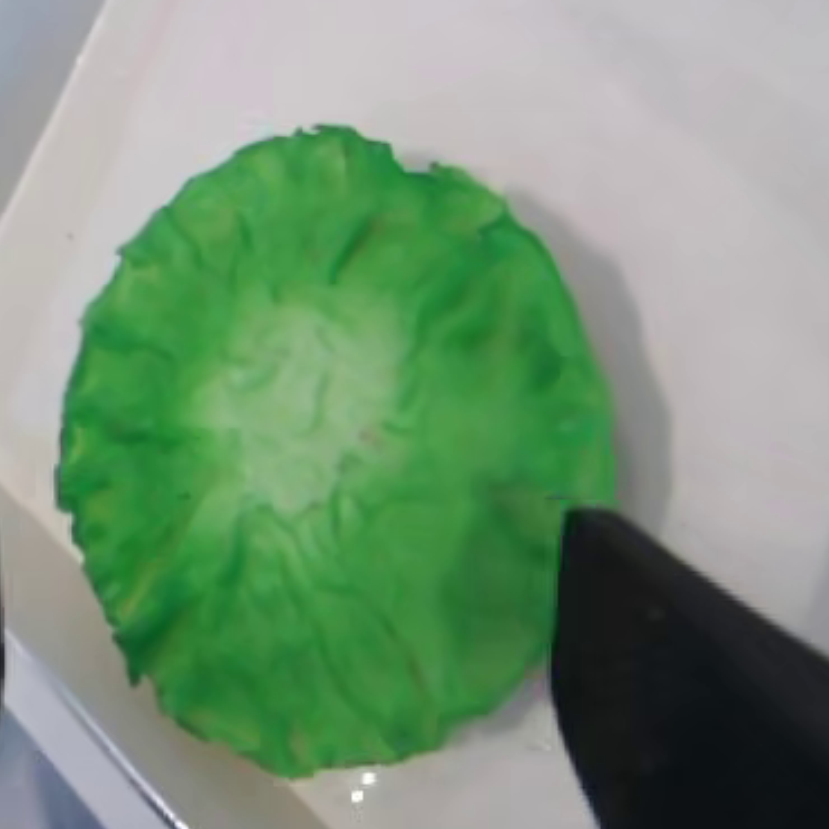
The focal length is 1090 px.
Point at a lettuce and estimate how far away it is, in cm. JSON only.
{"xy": [330, 438], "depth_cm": 19.8}
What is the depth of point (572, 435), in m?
0.183
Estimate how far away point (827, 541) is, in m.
0.185
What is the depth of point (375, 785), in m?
0.226
